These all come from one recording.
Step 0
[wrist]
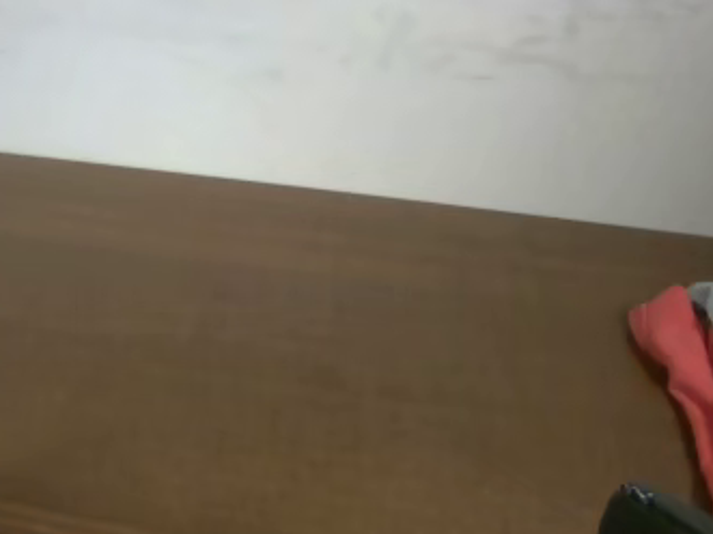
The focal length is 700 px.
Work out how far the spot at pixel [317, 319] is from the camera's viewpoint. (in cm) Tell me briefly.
The depth of the spot at pixel [317, 319] is 45 cm.
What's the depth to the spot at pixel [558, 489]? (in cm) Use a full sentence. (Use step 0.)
From where the picture was taken, the spot at pixel [558, 489] is about 35 cm away.
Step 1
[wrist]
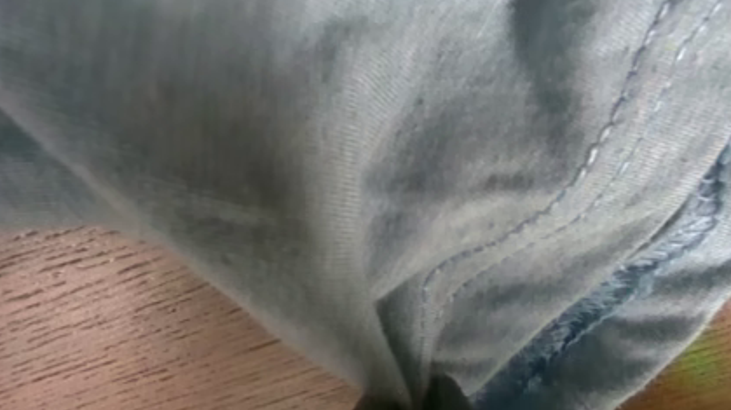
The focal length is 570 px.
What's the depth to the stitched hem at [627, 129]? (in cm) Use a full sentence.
The camera is separated from the stitched hem at [627, 129] by 8 cm.
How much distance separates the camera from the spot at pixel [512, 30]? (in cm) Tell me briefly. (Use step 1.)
The depth of the spot at pixel [512, 30] is 7 cm.
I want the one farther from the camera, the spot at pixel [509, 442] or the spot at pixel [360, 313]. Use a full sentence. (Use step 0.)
Between the spot at pixel [509, 442] and the spot at pixel [360, 313], the one lying at greater depth is the spot at pixel [360, 313].
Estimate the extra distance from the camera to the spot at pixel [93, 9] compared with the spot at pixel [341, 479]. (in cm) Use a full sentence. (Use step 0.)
The extra depth of the spot at pixel [93, 9] over the spot at pixel [341, 479] is 23 cm.
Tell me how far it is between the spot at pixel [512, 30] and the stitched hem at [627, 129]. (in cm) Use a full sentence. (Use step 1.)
distance from the spot at pixel [512, 30] to the stitched hem at [627, 129] is roughly 2 cm
